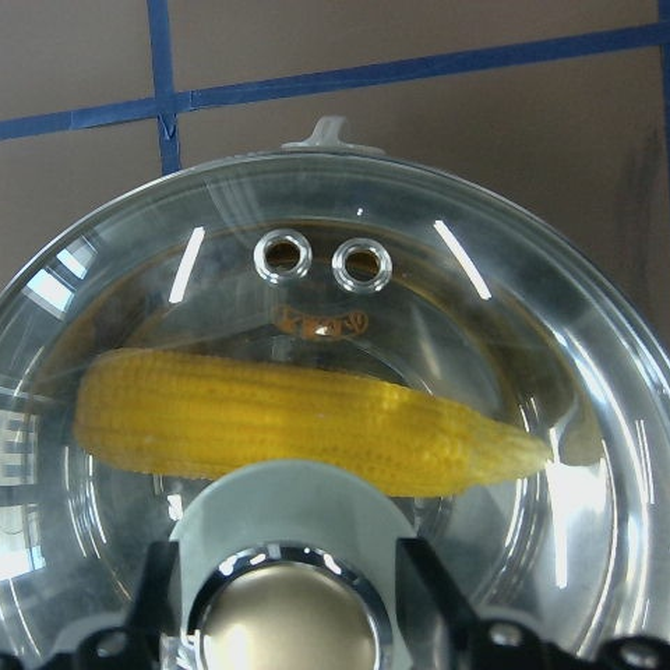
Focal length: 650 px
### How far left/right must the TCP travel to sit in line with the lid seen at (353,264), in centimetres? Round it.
Right: 3 cm.

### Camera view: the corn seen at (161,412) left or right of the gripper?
Left.

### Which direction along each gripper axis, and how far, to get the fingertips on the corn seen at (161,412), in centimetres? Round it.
Left: 4 cm / up: 2 cm / forward: 8 cm.

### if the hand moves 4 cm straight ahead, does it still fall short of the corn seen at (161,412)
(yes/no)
Yes.

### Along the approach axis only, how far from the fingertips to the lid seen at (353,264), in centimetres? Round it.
7 cm.

